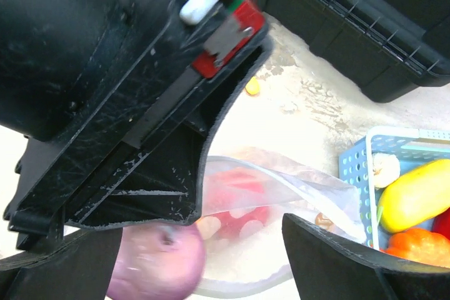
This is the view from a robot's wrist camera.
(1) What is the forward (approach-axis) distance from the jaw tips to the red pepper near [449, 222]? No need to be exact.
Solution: Projected onto the approach axis, the distance from the fingertips to the red pepper near [449, 222] comes to 4 in.
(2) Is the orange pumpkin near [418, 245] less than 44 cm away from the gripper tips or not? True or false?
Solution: true
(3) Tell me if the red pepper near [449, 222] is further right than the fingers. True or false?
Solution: true
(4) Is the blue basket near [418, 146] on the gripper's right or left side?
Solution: Horizontally, the blue basket near [418, 146] is offset from the gripper to the right.
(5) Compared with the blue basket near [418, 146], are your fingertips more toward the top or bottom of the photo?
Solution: The fingertips are nearer the bottom of the photo than the blue basket near [418, 146].
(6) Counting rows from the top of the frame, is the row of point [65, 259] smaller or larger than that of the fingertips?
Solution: The row number is larger for point [65, 259].
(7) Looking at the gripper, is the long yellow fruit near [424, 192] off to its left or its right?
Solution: To reach the long yellow fruit near [424, 192], the hand has to go right.
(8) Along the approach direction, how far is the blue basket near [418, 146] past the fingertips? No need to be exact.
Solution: To be level with the blue basket near [418, 146], the gripper must still advance 7 in.
